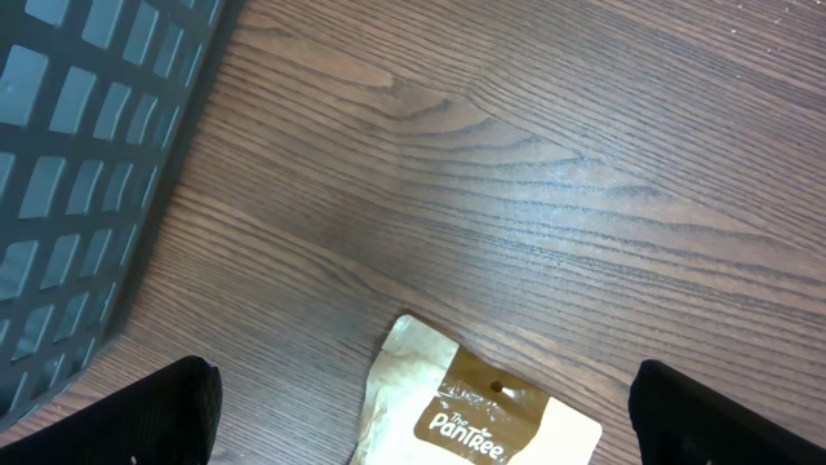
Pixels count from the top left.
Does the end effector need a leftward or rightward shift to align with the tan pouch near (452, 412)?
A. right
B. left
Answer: A
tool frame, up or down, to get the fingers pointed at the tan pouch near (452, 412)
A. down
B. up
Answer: A
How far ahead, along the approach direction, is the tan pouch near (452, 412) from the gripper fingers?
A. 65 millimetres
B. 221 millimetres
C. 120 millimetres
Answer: C
